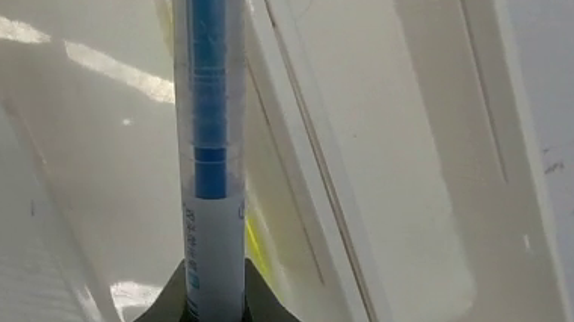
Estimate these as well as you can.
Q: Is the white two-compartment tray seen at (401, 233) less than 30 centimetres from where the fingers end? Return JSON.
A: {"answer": true}
